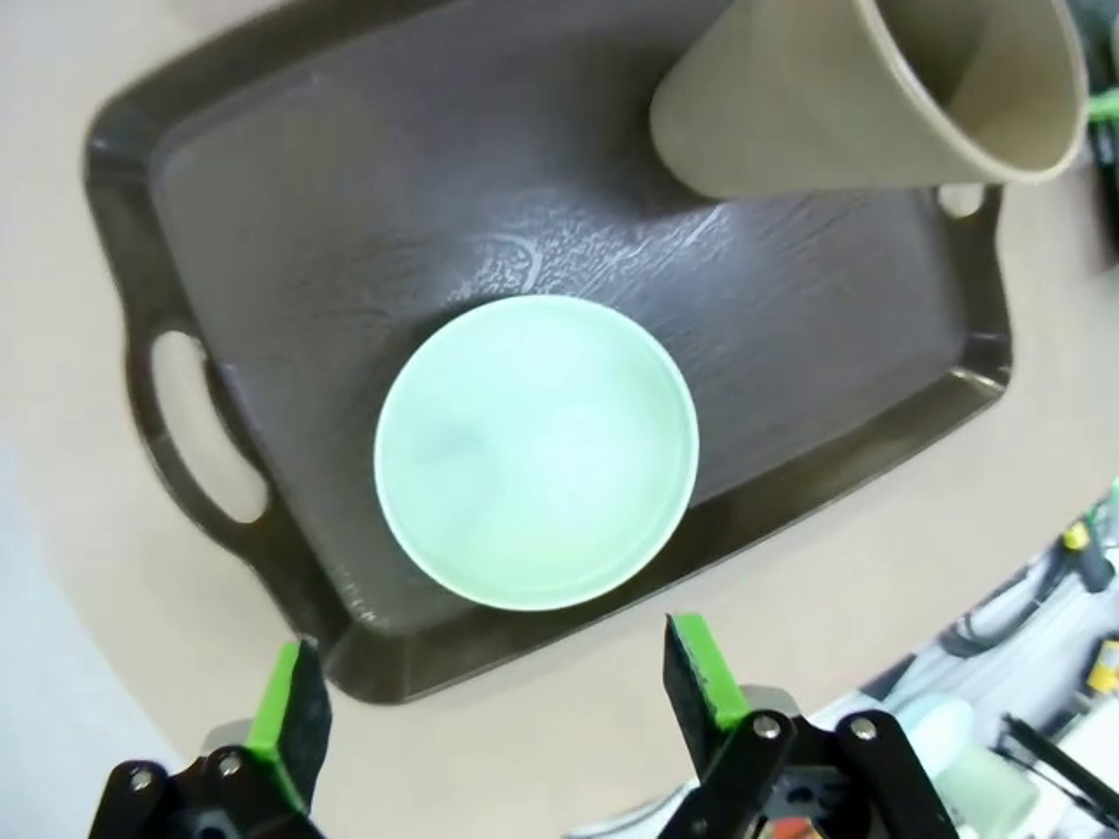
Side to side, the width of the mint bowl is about 11.4 centimeters.
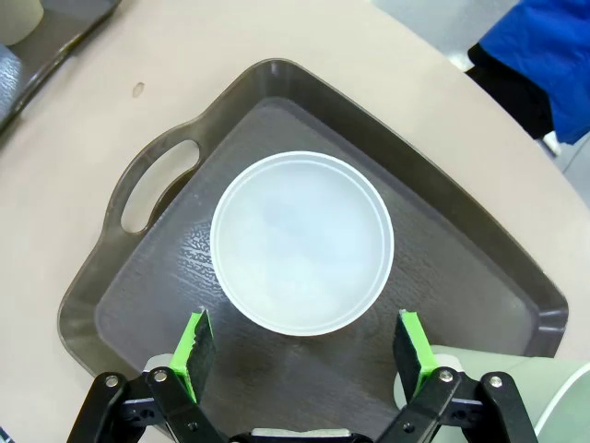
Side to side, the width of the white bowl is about 11.4 centimeters.
